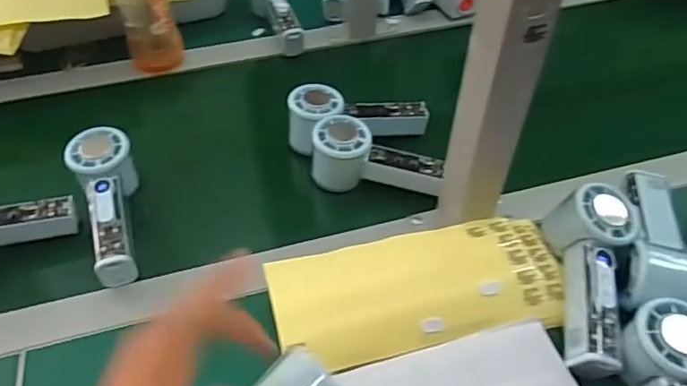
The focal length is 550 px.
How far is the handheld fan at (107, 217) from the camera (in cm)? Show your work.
Opposite edges: (90, 127), (129, 283)
True size ≈ 15.2 cm
Size in the image = √((129 − 90)² + (283 − 127)²) = 161 px
Depth = focal length × true size ÷ size in the image = 550 × 15.2 ÷ 161 = 51.9 cm
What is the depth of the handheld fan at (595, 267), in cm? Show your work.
Opposite edges: (584, 184), (618, 374)
True size ≈ 15.6 cm
Size in the image = √((618 − 584)² + (374 − 184)²) = 193 px
Depth = focal length × true size ÷ size in the image = 550 × 15.6 ÷ 193 = 44.5 cm
